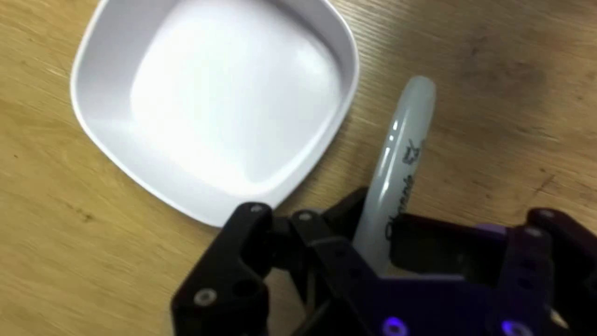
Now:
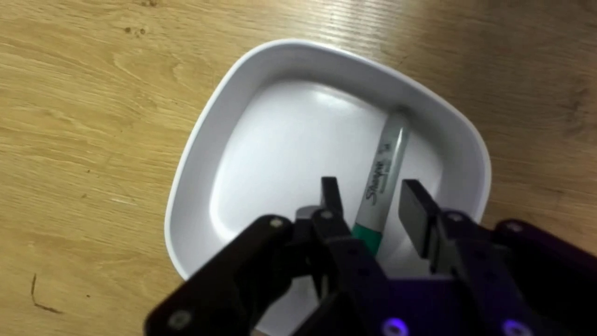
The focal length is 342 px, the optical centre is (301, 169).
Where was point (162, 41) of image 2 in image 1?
out of view
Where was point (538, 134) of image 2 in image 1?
[436, 73]
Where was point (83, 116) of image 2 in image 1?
out of view
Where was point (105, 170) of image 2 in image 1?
[46, 41]
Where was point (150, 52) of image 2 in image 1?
out of view
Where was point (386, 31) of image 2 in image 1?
out of view
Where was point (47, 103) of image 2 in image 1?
out of view
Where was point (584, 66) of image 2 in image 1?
[488, 14]
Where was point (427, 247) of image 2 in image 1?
on the gripper
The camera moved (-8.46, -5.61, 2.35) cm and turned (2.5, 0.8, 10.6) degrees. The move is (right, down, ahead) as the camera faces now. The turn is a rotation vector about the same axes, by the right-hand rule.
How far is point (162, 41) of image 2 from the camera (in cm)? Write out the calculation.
Match in image 1: out of view, so can't triangulate
Depth ~ 26.3 cm
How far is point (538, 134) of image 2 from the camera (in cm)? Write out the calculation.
Match in image 1: (436, 73)
Lens distortion: small
With the camera's turn undone = (436, 73) rotated by (-2.5, -0.8, -10.6) degrees = (411, 67)
Parallax in x = 411 - 538 = -127 px
Pixels from centre = 411 - 301 = 110 px
Depth = (focal length * move right - pixels from centre * move ahead) / parallax = (342 * (-8.46) - 110 * 2.35) / (-127) = (-2893.32 - 258.5) / (-127) = -3151.82 / (-127) = 24.8 cm
